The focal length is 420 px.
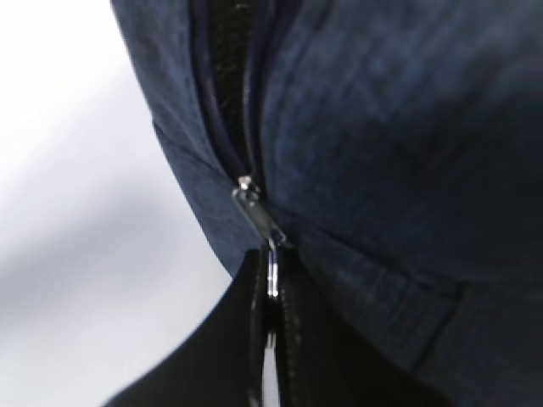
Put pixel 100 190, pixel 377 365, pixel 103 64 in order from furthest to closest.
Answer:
pixel 103 64, pixel 100 190, pixel 377 365

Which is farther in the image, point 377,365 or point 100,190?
point 100,190

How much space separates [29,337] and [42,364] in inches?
0.64

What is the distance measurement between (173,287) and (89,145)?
12.1 cm

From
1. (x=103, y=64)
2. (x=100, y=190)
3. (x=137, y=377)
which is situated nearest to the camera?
(x=137, y=377)

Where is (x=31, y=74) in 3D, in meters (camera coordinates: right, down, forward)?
(-0.185, -0.087, 0.322)

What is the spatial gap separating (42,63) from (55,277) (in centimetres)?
19.7

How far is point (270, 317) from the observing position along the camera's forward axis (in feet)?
0.346

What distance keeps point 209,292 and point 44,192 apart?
0.126 metres

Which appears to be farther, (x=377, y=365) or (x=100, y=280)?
(x=100, y=280)

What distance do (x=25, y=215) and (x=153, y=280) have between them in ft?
0.308

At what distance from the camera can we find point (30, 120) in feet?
0.950

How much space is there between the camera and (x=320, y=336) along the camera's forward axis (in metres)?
0.075

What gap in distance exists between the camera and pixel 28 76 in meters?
0.321

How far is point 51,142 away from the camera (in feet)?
0.902

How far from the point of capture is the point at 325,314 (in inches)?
3.27

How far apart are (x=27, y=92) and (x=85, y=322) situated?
19.6 cm

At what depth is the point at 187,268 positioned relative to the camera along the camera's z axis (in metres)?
0.210

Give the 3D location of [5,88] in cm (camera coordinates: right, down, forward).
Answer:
(-20.1, -7.5, 31.5)

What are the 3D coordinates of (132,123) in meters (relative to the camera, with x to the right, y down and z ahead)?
(-0.093, -0.043, 0.277)

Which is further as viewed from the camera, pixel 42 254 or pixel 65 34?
pixel 65 34

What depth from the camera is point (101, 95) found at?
29.8 cm

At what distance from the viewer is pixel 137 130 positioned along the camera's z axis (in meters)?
0.273
